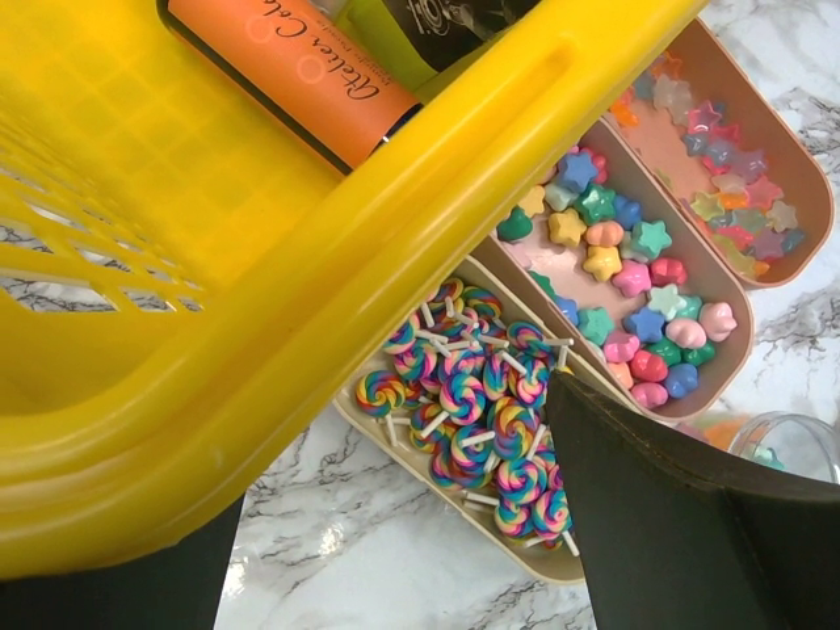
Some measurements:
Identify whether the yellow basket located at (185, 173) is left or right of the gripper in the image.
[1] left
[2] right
1
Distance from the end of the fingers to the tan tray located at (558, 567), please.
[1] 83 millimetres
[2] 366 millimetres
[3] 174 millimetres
3
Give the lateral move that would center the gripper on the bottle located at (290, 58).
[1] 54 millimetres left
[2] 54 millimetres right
1
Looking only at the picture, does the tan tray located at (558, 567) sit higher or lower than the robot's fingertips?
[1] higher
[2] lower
2
